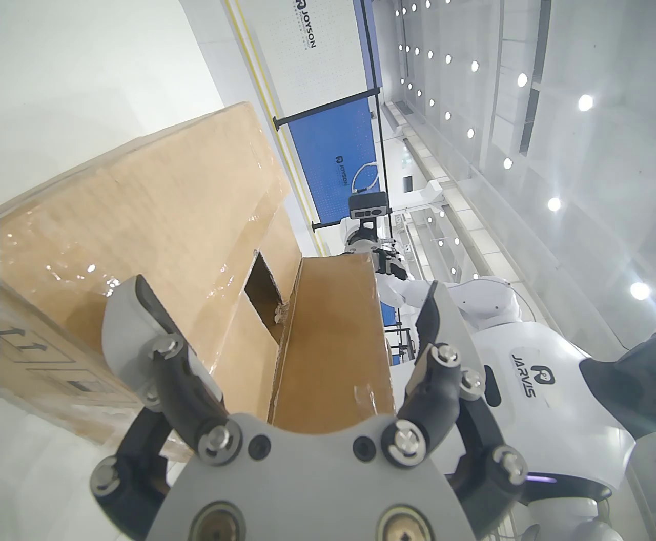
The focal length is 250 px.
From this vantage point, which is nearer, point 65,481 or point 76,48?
point 65,481

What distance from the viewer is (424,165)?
6.535 m

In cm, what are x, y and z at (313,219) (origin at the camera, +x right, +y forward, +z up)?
(-0.6, 363.6, 81.8)

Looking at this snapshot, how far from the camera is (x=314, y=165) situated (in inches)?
118.93

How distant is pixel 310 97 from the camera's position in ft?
8.077

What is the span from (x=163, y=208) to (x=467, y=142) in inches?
297.19

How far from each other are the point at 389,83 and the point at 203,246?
326.17 inches

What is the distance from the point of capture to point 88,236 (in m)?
0.094

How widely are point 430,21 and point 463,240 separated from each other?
5.174 metres

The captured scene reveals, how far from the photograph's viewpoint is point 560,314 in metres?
4.002

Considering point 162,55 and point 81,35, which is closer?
point 81,35

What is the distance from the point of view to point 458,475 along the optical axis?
6.7cm

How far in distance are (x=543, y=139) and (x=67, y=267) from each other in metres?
6.004

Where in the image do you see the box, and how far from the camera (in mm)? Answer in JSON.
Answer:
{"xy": [154, 205], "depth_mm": 130}

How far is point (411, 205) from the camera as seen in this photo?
623.0 centimetres

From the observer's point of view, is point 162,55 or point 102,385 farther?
point 162,55

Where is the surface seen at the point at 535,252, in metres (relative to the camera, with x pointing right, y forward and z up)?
(4.161, 4.401, 0.414)

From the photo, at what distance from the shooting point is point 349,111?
2555 mm
